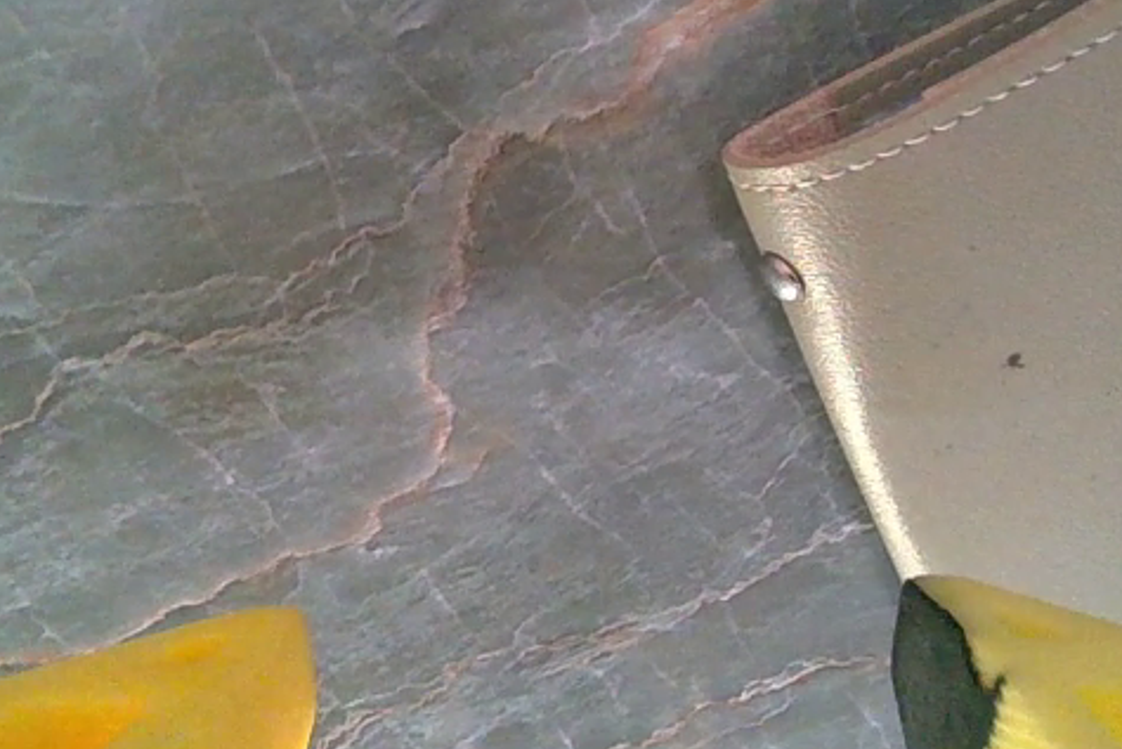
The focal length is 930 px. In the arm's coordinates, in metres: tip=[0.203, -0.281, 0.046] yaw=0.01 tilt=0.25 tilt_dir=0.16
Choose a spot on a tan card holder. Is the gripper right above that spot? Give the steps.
Tan card holder: pixel (1064, 277)
Spot straight below the gripper: (536, 439)
Gap right in the picture ≈ 0.060 m
Gap up in the picture ≈ 0.024 m
Picture right, in the arm's axes = (cos(yaw), sin(yaw)) = (cos(0.01), sin(0.01)) = (1.000, 0.010)
Picture up, in the arm's axes = (-sin(yaw), cos(yaw)) = (-0.010, 1.000)
Move = gap right × picture right + gap up × picture up = 0.060 × (1.000, 0.010) + 0.024 × (-0.010, 1.000) = (0.060, 0.025) m
Goal = tip + move = (0.203, -0.281) + (0.060, 0.025) = (0.263, -0.256) m
Distance to move = √(0.060² + 0.025²) = 0.065 m
Lined up (within 0.02 m)? 0.065 ≥ 0.02, so no
